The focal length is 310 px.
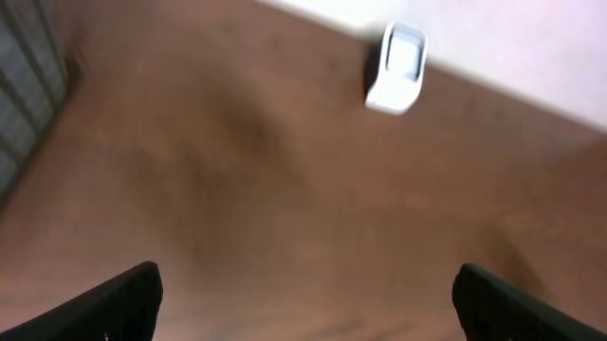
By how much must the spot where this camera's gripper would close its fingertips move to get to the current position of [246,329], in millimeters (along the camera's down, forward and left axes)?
(159, 278, 72)

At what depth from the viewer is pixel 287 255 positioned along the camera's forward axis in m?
0.421

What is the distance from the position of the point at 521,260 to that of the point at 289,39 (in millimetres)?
590

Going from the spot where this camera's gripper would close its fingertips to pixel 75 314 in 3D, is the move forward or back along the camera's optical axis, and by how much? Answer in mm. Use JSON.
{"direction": "back", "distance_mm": 29}

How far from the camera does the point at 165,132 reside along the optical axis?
0.419 metres

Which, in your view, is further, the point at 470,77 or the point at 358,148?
the point at 470,77

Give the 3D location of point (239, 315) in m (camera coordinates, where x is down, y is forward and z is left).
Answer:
(0.178, 0.376, 0.081)

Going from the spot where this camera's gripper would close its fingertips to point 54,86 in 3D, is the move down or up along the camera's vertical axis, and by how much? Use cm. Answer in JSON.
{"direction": "up", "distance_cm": 12.5}

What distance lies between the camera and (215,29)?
50.6 centimetres

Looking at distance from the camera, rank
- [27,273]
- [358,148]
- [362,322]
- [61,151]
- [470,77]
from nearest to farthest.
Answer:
[27,273]
[61,151]
[362,322]
[358,148]
[470,77]

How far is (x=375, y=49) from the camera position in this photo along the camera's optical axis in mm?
573

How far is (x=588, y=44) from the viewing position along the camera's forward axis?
58.9 centimetres

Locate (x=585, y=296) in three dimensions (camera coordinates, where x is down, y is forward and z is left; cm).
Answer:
(24.4, 59.4, -54.4)

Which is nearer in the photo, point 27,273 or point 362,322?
point 27,273

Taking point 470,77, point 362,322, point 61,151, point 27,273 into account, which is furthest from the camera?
point 470,77

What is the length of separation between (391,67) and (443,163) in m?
0.206

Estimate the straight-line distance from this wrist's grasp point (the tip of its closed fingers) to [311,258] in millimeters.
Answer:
348

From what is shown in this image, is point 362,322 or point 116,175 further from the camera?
point 362,322

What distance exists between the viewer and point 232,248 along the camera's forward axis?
399 millimetres

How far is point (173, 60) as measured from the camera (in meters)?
0.460

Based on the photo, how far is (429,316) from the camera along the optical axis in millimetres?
464

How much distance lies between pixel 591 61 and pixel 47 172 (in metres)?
0.952

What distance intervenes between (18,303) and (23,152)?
0.506 feet

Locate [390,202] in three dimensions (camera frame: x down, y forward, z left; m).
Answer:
(0.052, 0.509, -0.139)

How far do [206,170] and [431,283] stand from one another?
38.4 centimetres

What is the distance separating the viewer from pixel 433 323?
1.517 ft

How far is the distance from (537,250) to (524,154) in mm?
211
